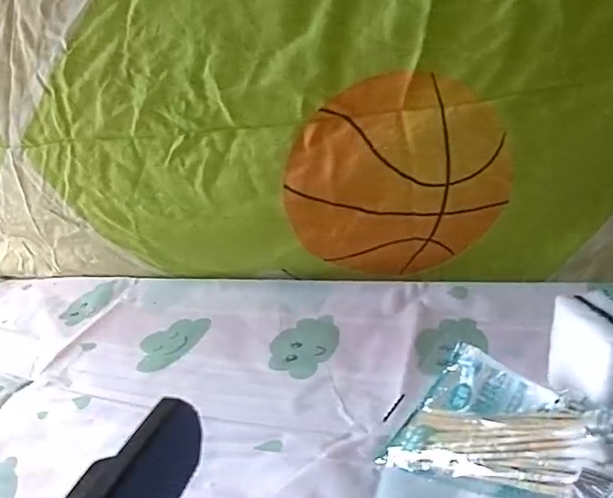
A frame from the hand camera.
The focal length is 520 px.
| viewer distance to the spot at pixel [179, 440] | 10.4 cm. |
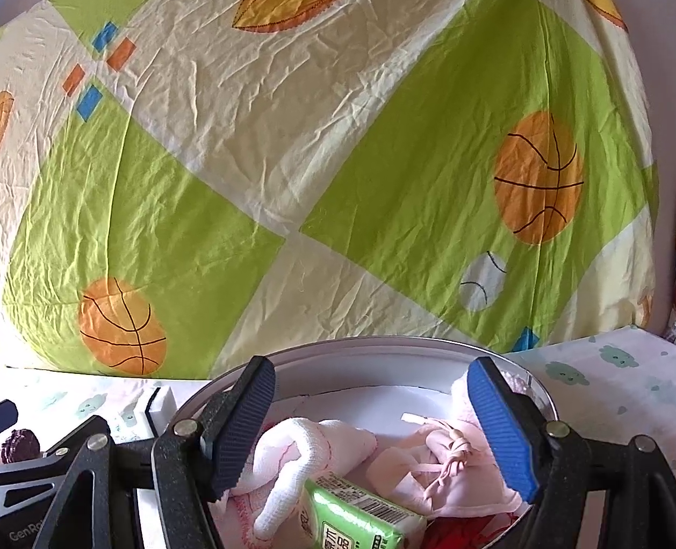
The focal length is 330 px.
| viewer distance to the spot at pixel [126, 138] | 30.1 cm. |
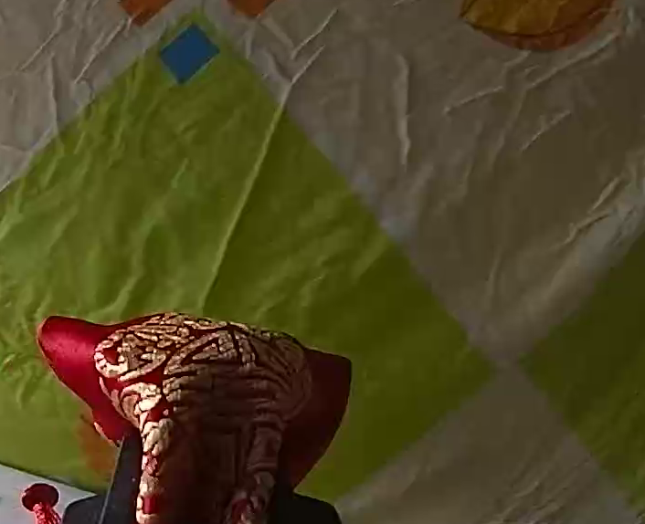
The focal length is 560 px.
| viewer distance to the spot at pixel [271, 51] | 39.6 cm. |
